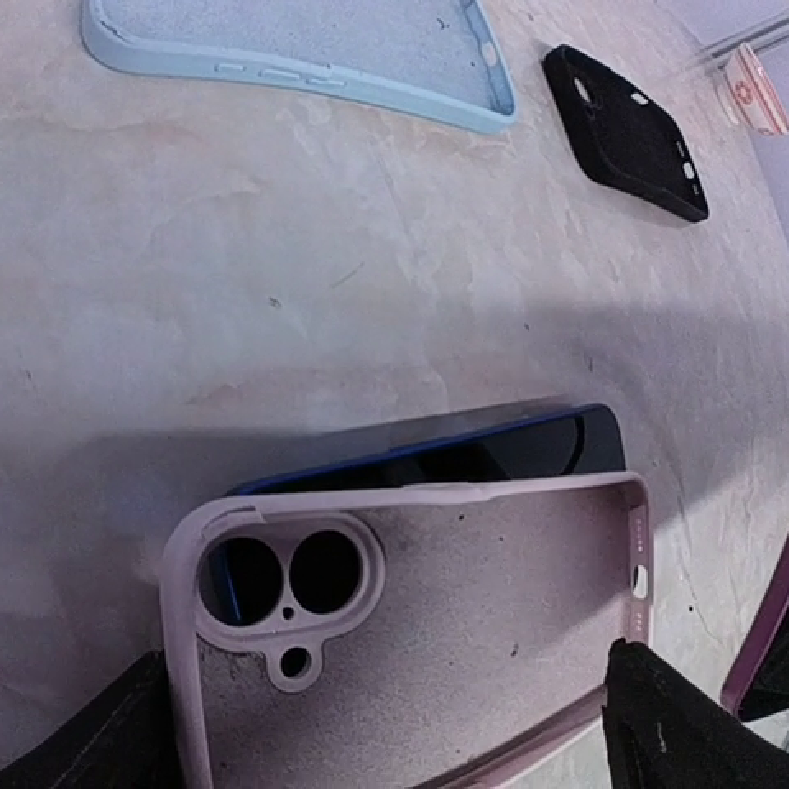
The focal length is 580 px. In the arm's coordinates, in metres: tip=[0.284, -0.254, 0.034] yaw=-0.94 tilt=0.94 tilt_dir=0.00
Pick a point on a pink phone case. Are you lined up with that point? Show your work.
Pink phone case: at (467, 576)
Going straight down, the gripper lands at: (344, 669)
Error right in the picture ≈ 0.033 m
Error up in the picture ≈ 0.018 m
Picture right, in the arm's axes = (cos(yaw), sin(yaw)) = (cos(-0.94), sin(-0.94)) = (0.590, -0.808)
Picture up, in the arm's axes = (-sin(yaw), cos(yaw)) = (0.808, 0.590)
Move = error right × picture right + error up × picture up = 0.033 × (0.590, -0.808) + 0.018 × (0.808, 0.590) = (0.034, -0.016) m
Goal = tip + move = (0.284, -0.254) + (0.034, -0.016) = (0.318, -0.270) m
Length of the move = √(0.034² + (-0.016)²) = 0.038 m
Lined up (within 0.02 m)? 0.038 ≥ 0.02, so no
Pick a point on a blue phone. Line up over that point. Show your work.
Blue phone: at (434, 462)
Going straight down, the gripper lands at: (344, 669)
Error right in the picture ≈ 0.032 m
Error up in the picture ≈ 0.045 m
Picture right, in the arm's axes = (cos(yaw), sin(yaw)) = (cos(-0.94), sin(-0.94)) = (0.590, -0.808)
Picture up, in the arm's axes = (-sin(yaw), cos(yaw)) = (0.808, 0.590)
Move = error right × picture right + error up × picture up = 0.032 × (0.590, -0.808) + 0.045 × (0.808, 0.590) = (0.055, 0.001) m
Goal = tip + move = (0.284, -0.254) + (0.055, 0.001) = (0.339, -0.253) m
Length of the move = √(0.055² + 0.001²) = 0.055 m
Already lined up (within 0.02 m)? 0.055 ≥ 0.02, so no
